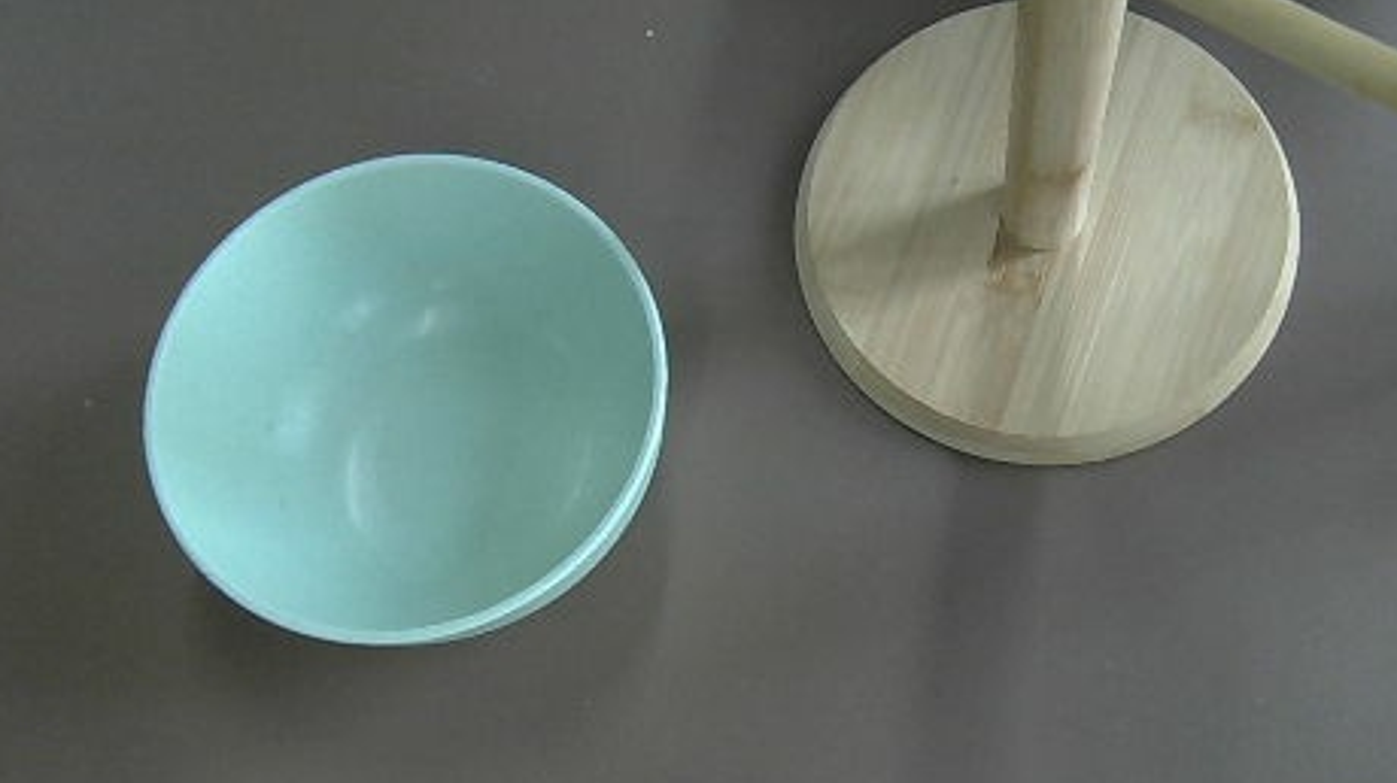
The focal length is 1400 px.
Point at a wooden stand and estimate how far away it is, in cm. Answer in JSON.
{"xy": [1046, 229], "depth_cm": 40.1}
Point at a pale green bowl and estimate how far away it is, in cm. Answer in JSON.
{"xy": [405, 396], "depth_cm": 40.6}
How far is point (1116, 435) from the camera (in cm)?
40.1
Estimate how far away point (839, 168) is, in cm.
42.3
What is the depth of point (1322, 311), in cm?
41.9
